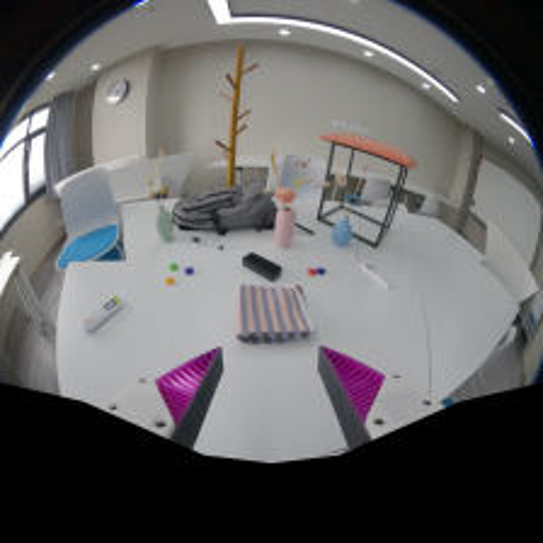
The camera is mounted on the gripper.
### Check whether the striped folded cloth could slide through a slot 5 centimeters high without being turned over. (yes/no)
yes

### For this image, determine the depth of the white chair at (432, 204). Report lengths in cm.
The white chair at (432, 204) sits about 258.2 centimeters away.

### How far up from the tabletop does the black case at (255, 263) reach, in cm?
It stands 3.3 centimeters high.

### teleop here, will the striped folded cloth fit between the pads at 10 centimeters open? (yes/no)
no

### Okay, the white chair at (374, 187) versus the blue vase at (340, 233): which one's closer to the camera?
The blue vase.

